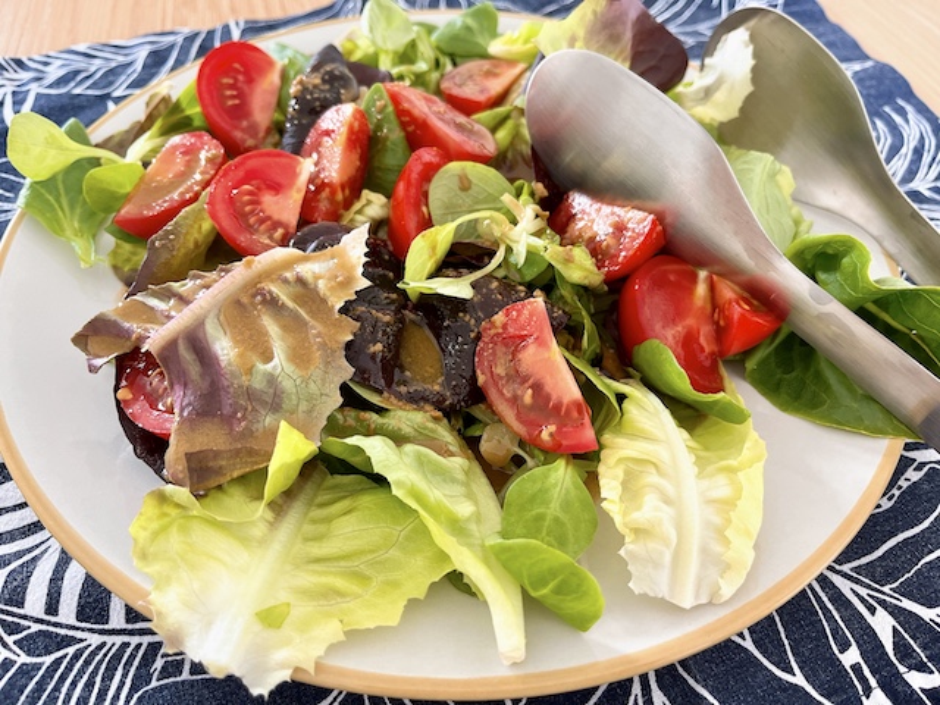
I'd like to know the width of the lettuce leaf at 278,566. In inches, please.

2.9 in.

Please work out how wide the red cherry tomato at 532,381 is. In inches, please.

1.0 in.

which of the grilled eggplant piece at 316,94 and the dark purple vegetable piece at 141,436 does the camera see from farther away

The grilled eggplant piece.

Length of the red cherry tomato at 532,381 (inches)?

1.7 in.

